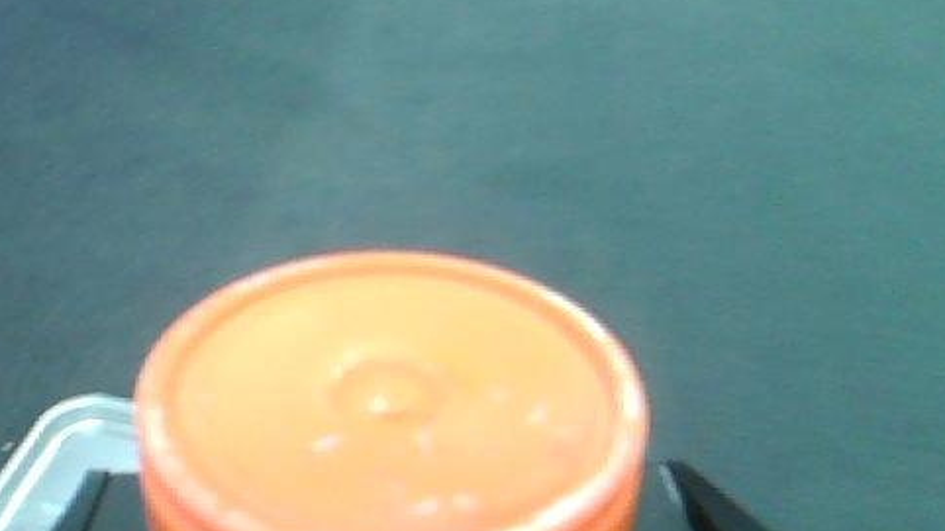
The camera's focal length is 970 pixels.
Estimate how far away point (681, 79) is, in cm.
59.6
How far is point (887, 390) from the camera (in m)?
0.39
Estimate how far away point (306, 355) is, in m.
0.08
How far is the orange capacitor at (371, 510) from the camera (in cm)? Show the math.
Physical span ≈ 3.6 cm
Endpoints: (148, 510), (636, 510)
Span in the image = 636 - 148 = 488 px
Depth = focal length * physical span / span in the image = 970 * 3.6 / 488 = 7.2 cm
